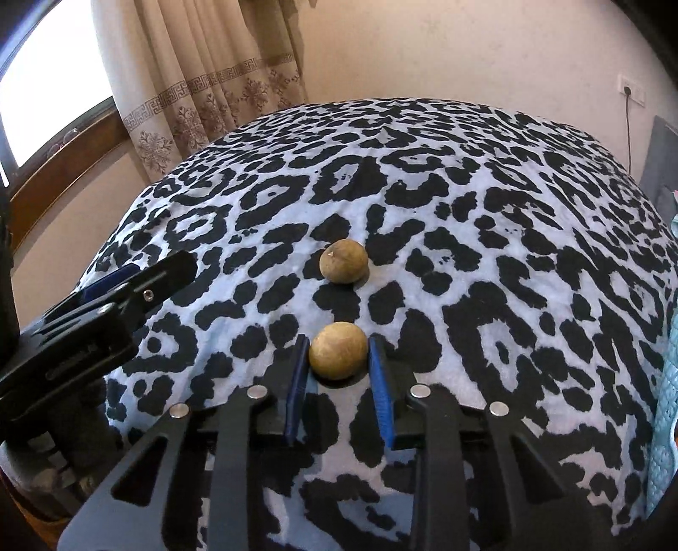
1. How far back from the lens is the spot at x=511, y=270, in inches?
5.3 inches.
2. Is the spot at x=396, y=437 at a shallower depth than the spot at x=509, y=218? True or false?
true
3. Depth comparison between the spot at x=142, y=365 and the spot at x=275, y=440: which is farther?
It's the spot at x=142, y=365.
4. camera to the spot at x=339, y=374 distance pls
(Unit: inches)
It's about 4.4 inches away.
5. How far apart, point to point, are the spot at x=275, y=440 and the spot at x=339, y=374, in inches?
Around 2.1 inches.
